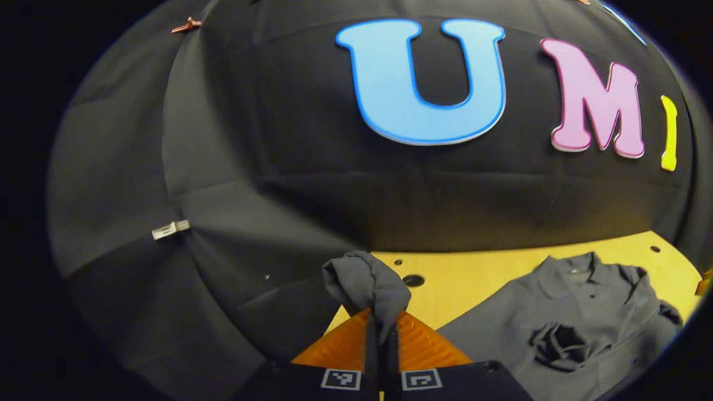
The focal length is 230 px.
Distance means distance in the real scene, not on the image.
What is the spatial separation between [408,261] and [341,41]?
24.17 inches

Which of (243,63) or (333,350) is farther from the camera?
(243,63)

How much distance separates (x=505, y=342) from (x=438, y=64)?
57.2cm

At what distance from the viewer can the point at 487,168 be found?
1.317 ft

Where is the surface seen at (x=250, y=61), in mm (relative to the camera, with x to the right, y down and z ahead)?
(-271, -384, 412)

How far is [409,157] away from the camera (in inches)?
17.21

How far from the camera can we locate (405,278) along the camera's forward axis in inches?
19.56

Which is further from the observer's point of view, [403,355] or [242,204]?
[242,204]

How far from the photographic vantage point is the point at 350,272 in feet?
0.510

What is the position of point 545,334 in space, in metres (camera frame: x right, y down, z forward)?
(0.294, 0.246, 0.204)

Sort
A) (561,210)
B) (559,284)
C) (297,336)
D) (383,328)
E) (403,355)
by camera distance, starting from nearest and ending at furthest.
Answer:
(403,355)
(383,328)
(559,284)
(561,210)
(297,336)

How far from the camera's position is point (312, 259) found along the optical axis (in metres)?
0.605

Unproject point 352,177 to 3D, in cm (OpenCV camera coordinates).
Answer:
(-0.8, -5.6, 49.0)

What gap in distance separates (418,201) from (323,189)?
0.726 feet

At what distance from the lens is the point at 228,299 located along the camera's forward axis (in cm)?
50.0

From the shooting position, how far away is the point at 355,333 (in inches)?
3.94

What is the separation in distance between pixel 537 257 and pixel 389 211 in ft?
1.399

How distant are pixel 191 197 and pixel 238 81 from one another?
345 millimetres

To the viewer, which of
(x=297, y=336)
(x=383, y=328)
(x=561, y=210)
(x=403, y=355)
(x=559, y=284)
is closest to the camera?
(x=403, y=355)

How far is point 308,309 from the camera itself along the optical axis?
1.993 feet

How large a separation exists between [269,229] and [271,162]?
0.644ft

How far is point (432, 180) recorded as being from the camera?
45.2 cm

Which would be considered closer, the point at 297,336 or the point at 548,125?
the point at 548,125
